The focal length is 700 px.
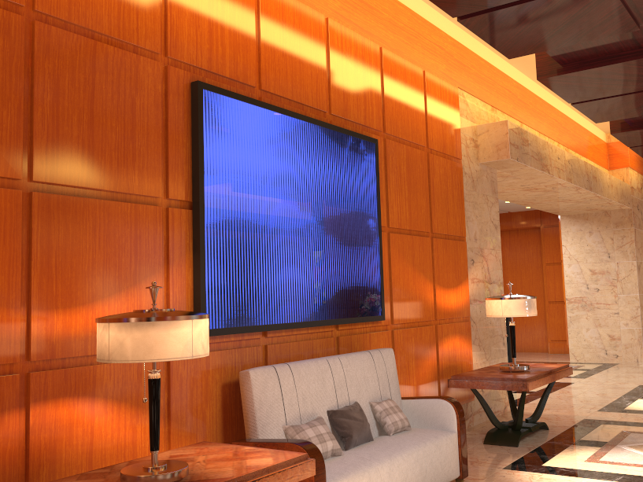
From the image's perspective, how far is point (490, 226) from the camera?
7.71 meters

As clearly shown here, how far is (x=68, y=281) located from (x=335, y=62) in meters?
2.83

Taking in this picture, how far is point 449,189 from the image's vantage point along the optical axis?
680 cm

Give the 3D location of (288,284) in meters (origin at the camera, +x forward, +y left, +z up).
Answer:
(4.53, 0.21, -0.28)

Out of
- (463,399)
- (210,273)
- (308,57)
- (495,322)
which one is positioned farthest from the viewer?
(495,322)

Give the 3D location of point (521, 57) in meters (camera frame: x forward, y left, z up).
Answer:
(8.44, -2.46, 2.25)

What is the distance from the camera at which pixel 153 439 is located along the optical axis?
9.43 ft

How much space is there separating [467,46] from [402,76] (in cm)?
178

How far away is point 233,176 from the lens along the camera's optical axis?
13.7 feet

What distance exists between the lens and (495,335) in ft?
24.9

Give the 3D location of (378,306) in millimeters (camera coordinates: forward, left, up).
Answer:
(5427, -442, -508)

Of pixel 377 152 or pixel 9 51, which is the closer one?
pixel 9 51

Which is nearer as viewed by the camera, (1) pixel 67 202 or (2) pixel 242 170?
(1) pixel 67 202

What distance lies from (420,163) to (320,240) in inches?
73.1

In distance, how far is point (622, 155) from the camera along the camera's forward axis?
12482 millimetres

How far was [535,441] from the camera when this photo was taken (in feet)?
20.1

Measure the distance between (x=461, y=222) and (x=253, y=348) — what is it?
3.35 m

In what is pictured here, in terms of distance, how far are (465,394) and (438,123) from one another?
2639 mm

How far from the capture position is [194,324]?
2815 mm

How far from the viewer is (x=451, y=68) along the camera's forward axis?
712cm

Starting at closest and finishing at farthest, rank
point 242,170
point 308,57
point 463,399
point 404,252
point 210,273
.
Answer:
point 210,273 → point 242,170 → point 308,57 → point 404,252 → point 463,399

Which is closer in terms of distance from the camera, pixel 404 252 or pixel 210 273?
pixel 210 273

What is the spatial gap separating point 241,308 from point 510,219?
1184 cm
